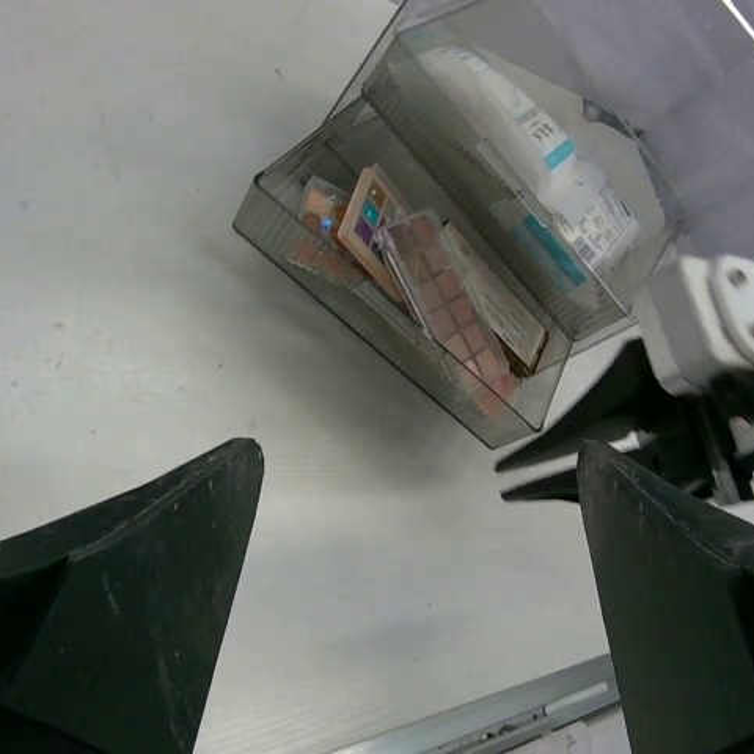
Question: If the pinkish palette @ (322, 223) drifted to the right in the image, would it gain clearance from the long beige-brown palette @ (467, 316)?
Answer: no

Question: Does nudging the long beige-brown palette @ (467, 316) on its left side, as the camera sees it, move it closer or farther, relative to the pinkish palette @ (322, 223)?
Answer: farther

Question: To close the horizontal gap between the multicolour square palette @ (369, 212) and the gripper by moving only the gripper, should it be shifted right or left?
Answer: left

